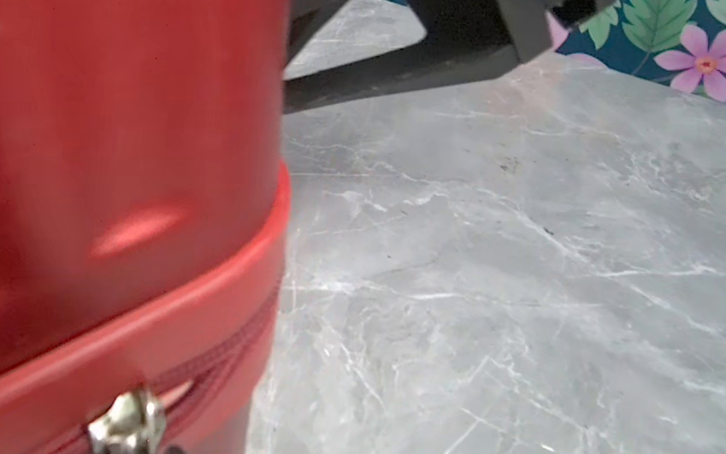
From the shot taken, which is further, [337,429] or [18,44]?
[337,429]

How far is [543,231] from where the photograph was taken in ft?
1.25

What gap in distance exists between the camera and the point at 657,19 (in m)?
0.55

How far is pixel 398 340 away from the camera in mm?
295

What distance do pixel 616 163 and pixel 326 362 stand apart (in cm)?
26.6

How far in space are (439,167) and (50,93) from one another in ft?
1.21

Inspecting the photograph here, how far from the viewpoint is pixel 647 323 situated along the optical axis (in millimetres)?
339

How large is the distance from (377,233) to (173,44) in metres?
0.29

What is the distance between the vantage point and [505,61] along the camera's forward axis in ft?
0.53

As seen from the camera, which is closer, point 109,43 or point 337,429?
point 109,43

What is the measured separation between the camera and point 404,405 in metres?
0.27

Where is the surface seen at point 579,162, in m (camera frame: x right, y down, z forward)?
(0.133, -0.044, 0.445)

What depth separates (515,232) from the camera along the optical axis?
1.222 ft

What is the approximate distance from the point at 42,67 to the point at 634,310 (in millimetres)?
334

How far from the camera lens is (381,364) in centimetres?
28.1

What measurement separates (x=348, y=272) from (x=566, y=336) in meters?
0.10

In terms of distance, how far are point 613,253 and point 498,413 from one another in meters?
0.14

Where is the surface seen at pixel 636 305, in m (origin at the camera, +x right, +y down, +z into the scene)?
(0.124, 0.033, 0.347)

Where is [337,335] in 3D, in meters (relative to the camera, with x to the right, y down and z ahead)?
(-0.015, 0.047, 0.288)

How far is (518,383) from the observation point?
29.3 cm
